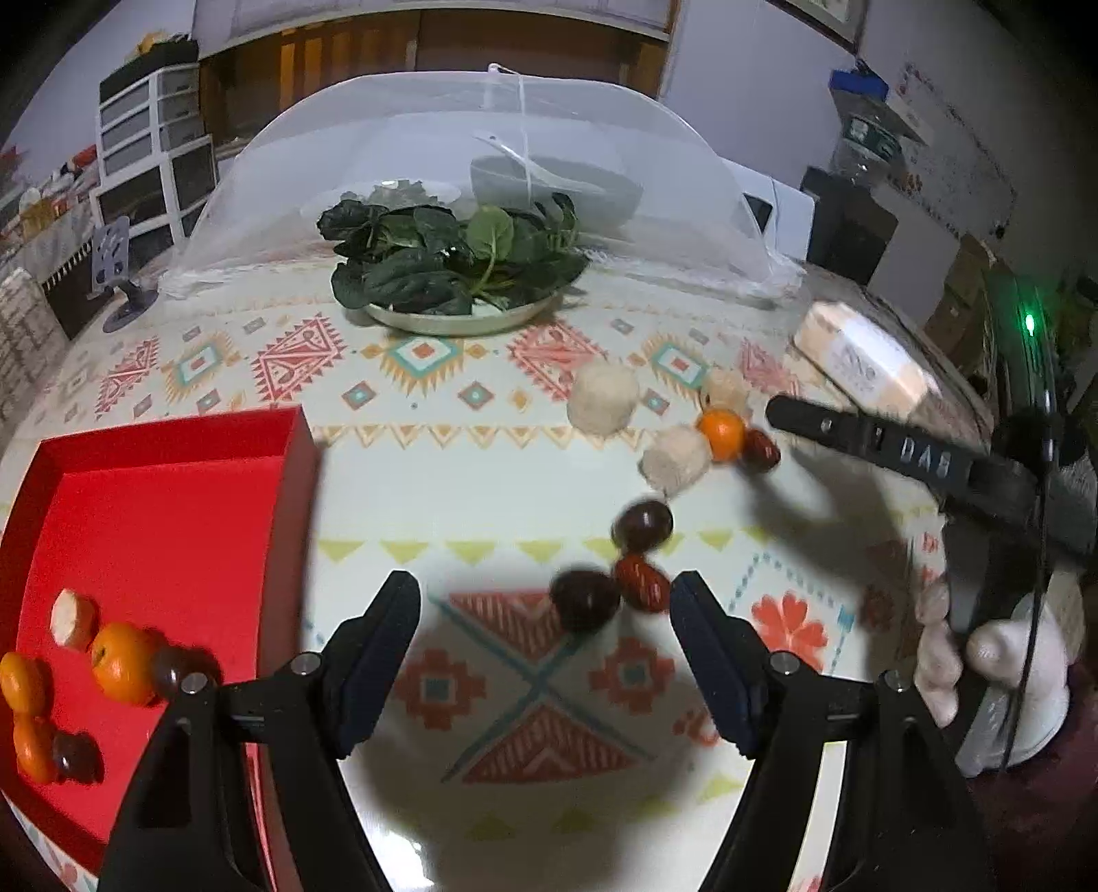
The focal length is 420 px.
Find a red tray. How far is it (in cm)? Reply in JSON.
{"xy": [196, 562], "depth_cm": 14.7}
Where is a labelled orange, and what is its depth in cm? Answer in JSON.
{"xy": [726, 431], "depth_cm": 22.2}
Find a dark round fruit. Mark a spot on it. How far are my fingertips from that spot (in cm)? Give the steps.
Where the fingertips would meet: at (545, 575), depth: about 13.1 cm
Dark round fruit: at (585, 595), depth: about 15.5 cm
Ahead = object depth - fingertip depth = 15.5 - 13.1 = 2.4 cm
Right of the fingertips: about 1.5 cm
Down from the fingertips: about 1.5 cm
Total distance = sqrt(ahead^2 + right^2 + down^2) = sqrt(2.4^2 + 1.5^2 + 1.5^2) = 3.2 cm
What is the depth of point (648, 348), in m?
0.309
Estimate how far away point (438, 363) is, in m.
0.261
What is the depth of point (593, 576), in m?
0.160
